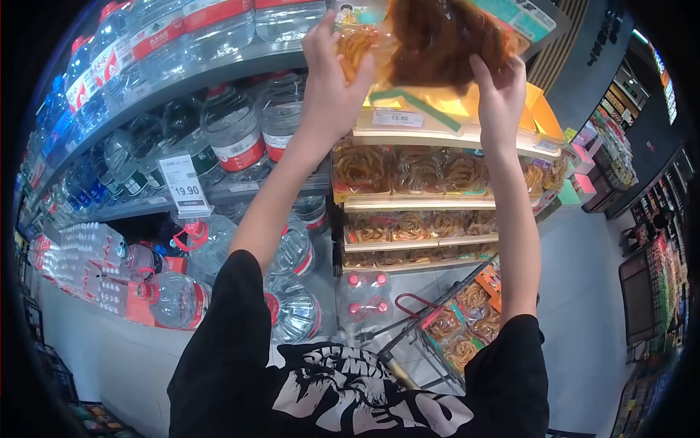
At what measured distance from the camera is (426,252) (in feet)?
4.705

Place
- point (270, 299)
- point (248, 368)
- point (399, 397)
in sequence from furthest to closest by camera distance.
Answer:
point (270, 299), point (399, 397), point (248, 368)

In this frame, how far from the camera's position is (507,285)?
0.273 m

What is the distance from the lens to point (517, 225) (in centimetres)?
23.4

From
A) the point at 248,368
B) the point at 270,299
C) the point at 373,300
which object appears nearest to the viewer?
the point at 248,368

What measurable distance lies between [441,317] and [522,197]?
926 mm

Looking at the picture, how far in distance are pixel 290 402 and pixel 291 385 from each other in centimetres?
5.1

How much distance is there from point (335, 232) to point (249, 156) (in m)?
1.003

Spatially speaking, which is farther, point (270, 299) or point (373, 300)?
point (373, 300)

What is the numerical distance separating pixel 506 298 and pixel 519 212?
0.138m

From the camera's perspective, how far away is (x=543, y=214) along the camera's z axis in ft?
3.753

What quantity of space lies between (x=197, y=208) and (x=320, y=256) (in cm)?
56.8

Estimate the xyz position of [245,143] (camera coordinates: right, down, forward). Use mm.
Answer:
(-292, -220, 501)

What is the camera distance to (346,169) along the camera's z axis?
655 mm

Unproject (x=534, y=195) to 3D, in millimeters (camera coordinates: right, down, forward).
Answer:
(811, -153, 799)

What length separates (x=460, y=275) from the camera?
157.0cm

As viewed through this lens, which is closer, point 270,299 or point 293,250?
point 270,299

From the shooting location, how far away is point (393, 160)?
0.682 meters

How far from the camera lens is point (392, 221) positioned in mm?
970

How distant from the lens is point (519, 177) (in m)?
0.207

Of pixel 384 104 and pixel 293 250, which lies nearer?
pixel 384 104

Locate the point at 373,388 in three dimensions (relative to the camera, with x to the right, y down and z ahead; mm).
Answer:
(28, 287, 330)

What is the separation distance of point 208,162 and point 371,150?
1.647ft
